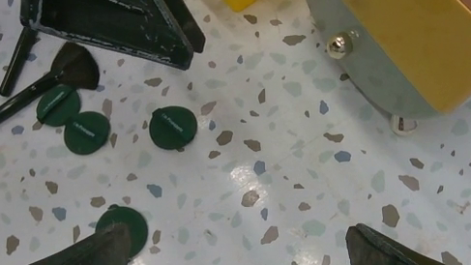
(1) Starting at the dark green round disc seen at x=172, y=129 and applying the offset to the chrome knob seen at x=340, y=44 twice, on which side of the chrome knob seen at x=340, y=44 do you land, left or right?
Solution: right
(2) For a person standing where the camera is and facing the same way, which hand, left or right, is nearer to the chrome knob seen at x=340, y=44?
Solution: right
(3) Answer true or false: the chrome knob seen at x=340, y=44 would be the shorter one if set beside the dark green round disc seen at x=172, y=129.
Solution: true
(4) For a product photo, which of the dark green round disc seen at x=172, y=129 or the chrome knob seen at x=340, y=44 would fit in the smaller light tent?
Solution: the chrome knob
